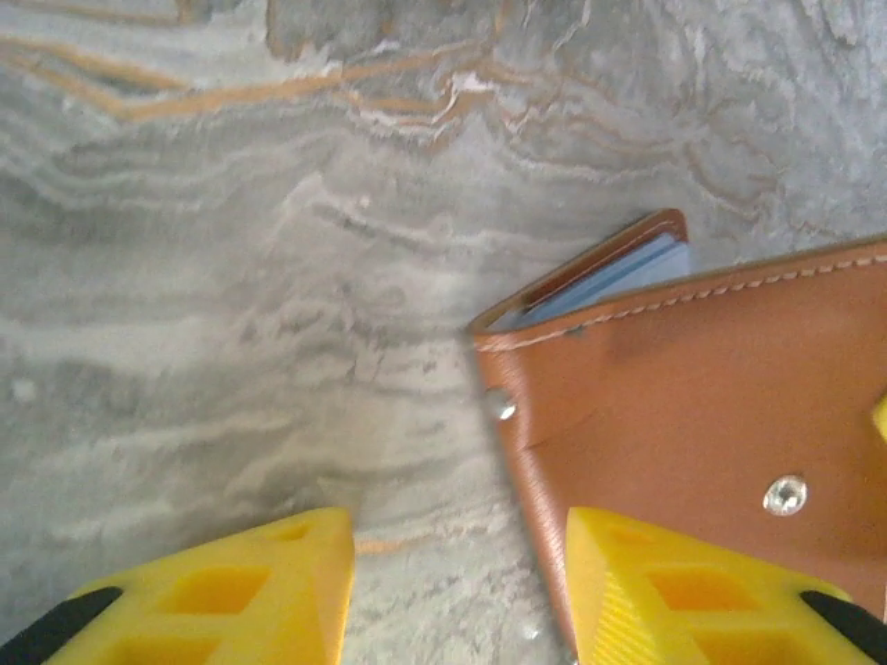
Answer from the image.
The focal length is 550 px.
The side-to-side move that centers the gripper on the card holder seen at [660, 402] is 4.0 cm right.
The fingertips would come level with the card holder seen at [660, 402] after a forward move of 2.3 cm.
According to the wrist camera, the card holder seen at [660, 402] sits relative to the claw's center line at 1.3 cm up.
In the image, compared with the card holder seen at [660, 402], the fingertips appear lower.
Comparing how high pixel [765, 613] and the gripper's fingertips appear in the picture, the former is lower.
